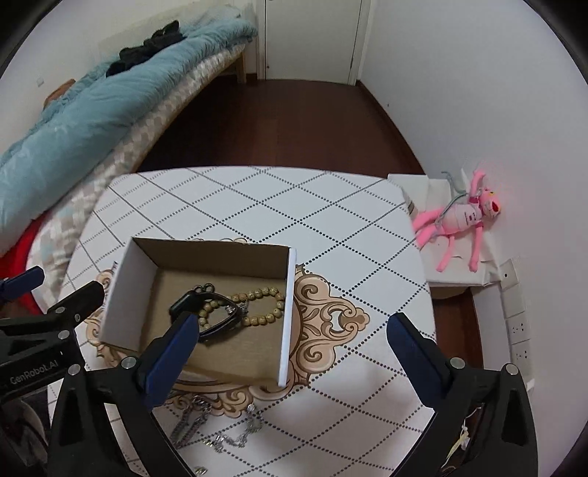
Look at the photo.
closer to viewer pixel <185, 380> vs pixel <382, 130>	pixel <185, 380>
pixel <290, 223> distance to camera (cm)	29.6
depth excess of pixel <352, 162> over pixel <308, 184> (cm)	71.2
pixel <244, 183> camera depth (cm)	32.9
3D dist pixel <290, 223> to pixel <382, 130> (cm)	135.0
